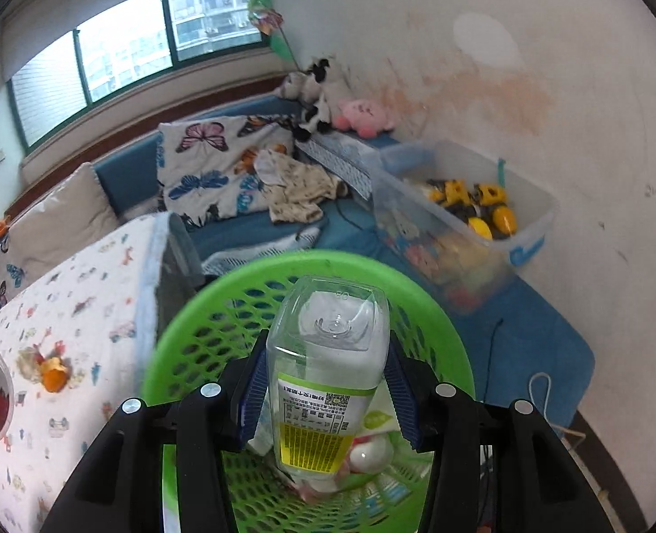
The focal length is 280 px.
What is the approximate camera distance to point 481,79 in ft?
1.64

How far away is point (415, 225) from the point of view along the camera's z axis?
587mm

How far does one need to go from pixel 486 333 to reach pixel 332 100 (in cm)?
95.5

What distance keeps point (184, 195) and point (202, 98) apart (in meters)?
0.62

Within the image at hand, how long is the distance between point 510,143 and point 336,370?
711 millimetres

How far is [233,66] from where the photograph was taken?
1.38m

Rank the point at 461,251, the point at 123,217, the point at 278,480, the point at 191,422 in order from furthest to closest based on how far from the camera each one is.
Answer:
the point at 123,217 → the point at 461,251 → the point at 278,480 → the point at 191,422

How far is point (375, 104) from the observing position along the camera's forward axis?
2.926 feet

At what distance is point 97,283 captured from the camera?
0.33m

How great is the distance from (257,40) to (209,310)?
2040 millimetres

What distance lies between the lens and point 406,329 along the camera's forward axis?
233mm

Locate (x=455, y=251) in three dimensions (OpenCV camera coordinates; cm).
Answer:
(24.9, -2.9, 49.9)

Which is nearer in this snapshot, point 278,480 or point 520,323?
point 278,480

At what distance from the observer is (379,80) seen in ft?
2.76

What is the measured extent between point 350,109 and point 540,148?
67.9 centimetres

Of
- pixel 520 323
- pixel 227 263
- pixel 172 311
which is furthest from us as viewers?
pixel 227 263

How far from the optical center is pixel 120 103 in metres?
1.14

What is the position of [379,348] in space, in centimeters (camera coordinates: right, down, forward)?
(1.9, 3.1, 9.9)

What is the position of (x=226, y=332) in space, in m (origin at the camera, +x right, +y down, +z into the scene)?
(-0.107, 0.069, 0.274)

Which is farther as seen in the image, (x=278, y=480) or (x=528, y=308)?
(x=528, y=308)

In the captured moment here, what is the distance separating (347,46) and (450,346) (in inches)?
46.69

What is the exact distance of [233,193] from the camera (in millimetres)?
949
